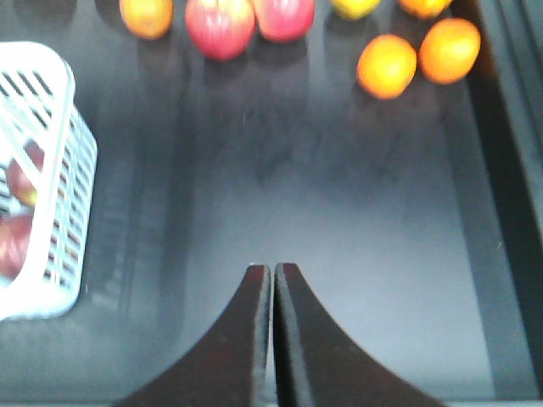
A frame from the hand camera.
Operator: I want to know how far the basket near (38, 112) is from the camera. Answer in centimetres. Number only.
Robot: 50.8
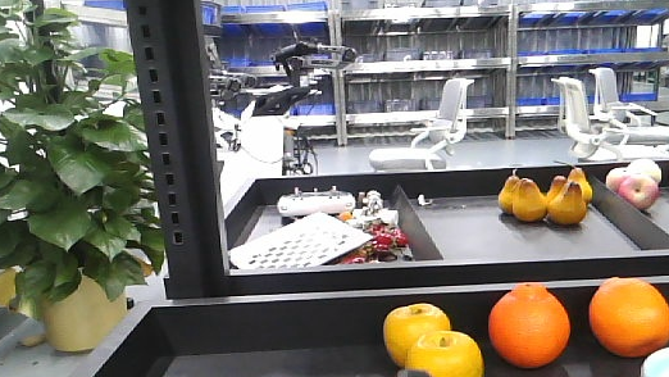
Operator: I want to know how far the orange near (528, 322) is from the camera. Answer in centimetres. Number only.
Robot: 71.0
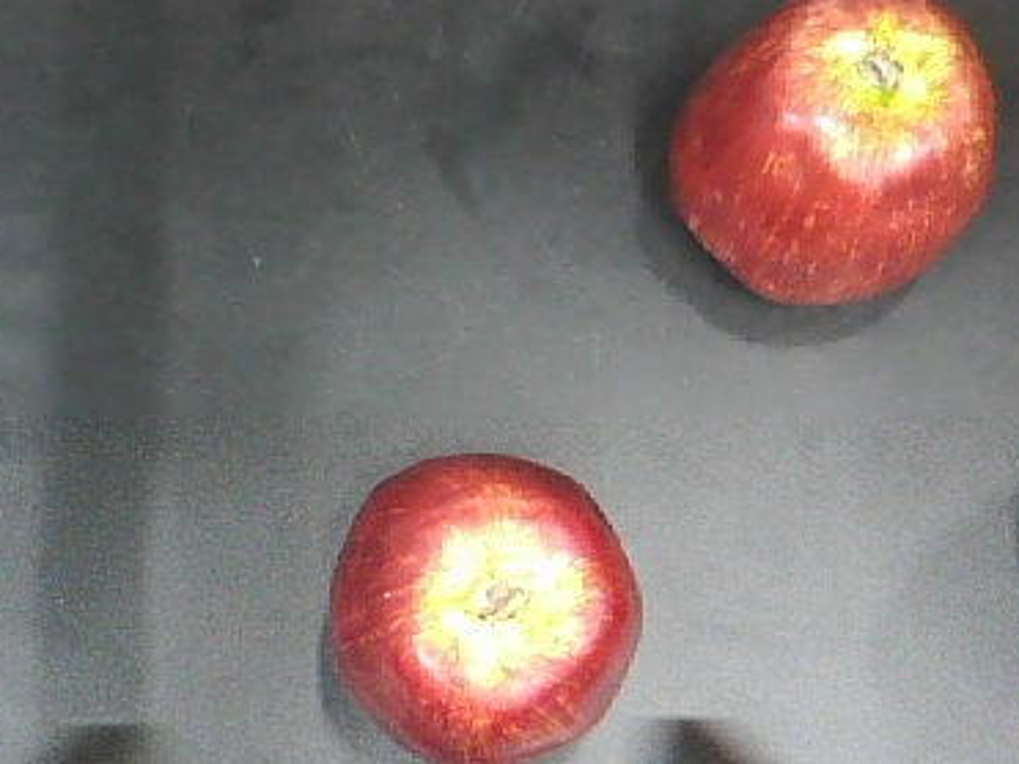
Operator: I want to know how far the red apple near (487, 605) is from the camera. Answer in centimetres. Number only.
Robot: 29.0
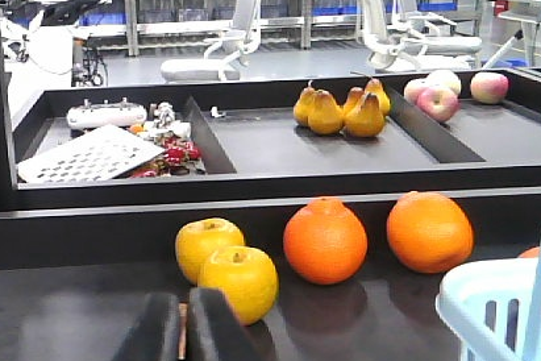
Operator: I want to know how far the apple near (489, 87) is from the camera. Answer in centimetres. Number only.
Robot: 148.7
